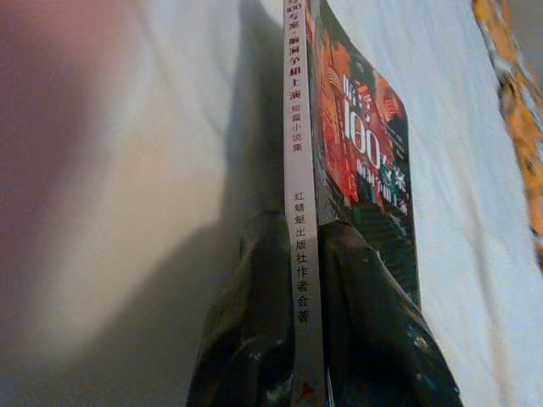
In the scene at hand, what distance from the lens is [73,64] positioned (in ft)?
0.332

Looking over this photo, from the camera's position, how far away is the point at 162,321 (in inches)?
3.95

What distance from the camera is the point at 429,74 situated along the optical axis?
0.375m

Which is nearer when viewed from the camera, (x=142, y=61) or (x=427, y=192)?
(x=142, y=61)

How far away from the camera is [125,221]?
0.331 ft

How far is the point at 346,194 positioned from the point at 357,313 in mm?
95

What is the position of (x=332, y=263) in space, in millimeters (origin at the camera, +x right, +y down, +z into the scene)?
(13, 13, 75)

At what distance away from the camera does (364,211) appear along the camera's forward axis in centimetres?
16.6

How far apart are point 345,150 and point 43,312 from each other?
129 millimetres

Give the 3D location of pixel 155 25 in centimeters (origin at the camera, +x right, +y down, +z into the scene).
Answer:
(-4.5, -6.8, 12.8)

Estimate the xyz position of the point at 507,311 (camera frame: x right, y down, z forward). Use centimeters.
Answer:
(24.5, 11.0, 35.5)

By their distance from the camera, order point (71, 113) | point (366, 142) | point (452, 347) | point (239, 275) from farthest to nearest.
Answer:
point (452, 347)
point (366, 142)
point (71, 113)
point (239, 275)

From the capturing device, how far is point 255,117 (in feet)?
0.511

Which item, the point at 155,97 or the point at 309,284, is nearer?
the point at 309,284

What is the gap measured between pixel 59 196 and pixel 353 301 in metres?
0.079

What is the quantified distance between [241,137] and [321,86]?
41 mm

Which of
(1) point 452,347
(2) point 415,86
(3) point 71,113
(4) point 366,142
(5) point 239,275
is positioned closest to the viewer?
(5) point 239,275

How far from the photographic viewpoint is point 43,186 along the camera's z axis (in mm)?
88

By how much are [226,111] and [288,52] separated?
3.6cm

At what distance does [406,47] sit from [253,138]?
0.896ft

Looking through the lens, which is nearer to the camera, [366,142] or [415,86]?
[366,142]

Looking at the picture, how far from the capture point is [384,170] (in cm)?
19.4

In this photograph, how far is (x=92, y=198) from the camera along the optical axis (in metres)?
0.096
